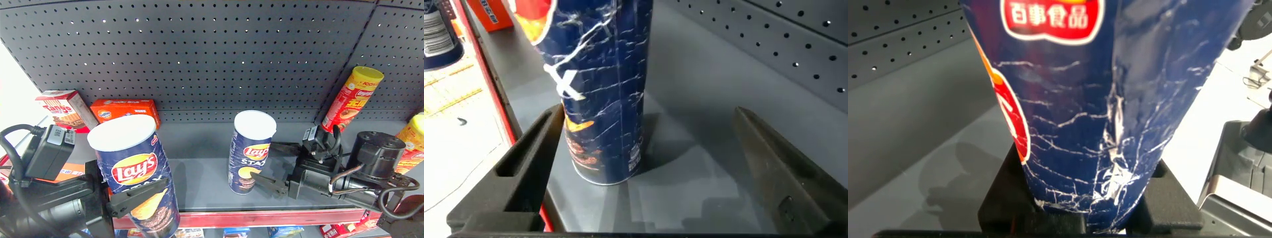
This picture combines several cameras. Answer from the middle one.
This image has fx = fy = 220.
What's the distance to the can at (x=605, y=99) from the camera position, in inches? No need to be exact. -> Approx. 5 in
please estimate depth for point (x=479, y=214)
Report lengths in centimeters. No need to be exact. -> Approx. 6 cm
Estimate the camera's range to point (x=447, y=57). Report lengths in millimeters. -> Approx. 194 mm
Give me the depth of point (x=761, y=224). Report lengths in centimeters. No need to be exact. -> Approx. 18 cm
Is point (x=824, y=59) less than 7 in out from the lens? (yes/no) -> No
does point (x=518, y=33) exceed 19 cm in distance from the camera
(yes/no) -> Yes
